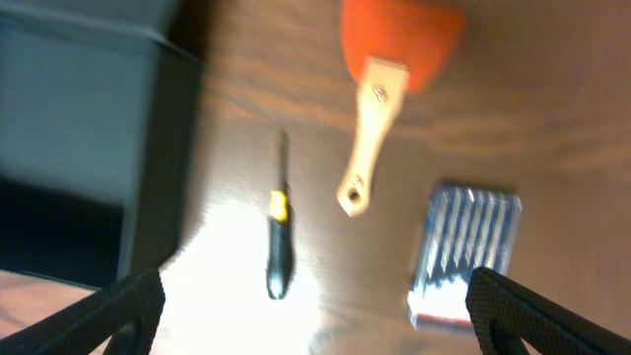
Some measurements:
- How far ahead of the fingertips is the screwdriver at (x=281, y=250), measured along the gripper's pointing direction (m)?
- 0.156 m.
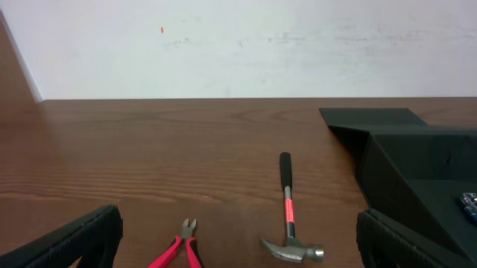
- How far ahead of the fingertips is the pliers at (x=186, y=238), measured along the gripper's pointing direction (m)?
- 0.117 m.
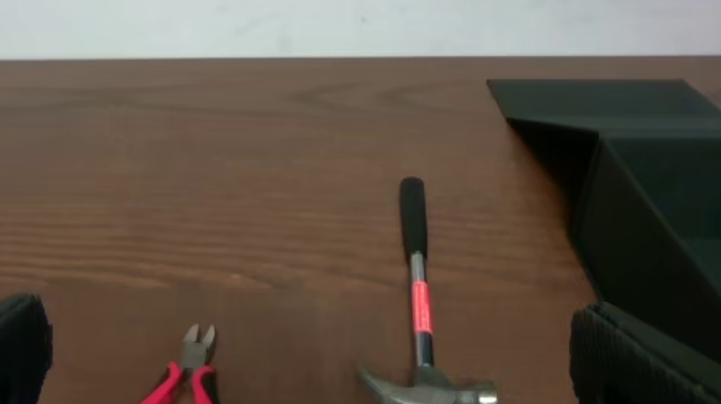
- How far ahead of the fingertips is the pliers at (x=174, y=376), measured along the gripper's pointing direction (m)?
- 0.112 m.
